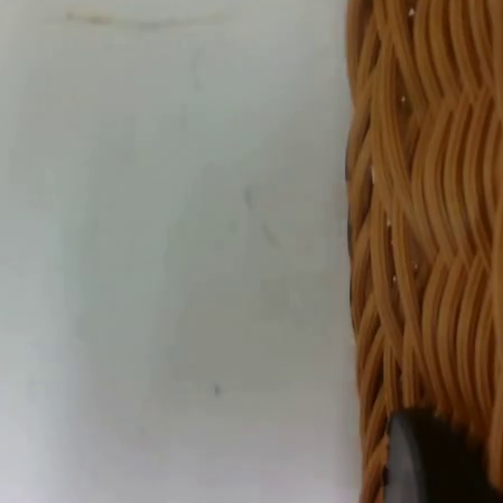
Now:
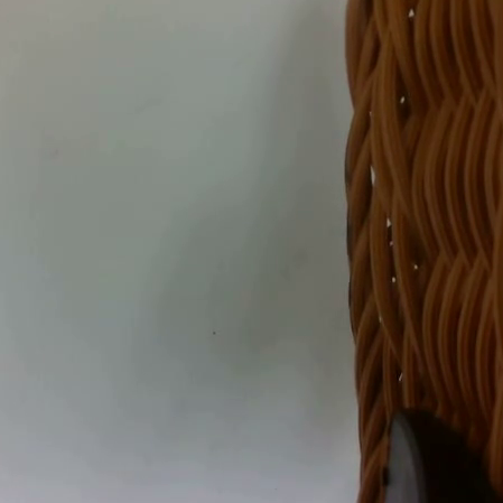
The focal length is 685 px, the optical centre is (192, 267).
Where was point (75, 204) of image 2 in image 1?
out of view
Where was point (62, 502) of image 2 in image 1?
out of view
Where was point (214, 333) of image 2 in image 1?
out of view
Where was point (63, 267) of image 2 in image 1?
out of view
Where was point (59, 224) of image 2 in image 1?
out of view
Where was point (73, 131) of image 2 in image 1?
out of view
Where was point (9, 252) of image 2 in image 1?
out of view
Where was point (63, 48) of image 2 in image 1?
out of view
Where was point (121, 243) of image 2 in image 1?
out of view
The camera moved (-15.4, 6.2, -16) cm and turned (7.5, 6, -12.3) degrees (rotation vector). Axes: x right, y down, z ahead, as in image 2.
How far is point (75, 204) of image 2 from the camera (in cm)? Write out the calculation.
In image 1: out of view, so can't triangulate
Depth ≈ 29.5 cm
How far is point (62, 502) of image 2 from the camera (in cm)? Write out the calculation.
In image 1: out of view, so can't triangulate
Depth ≈ 28.2 cm
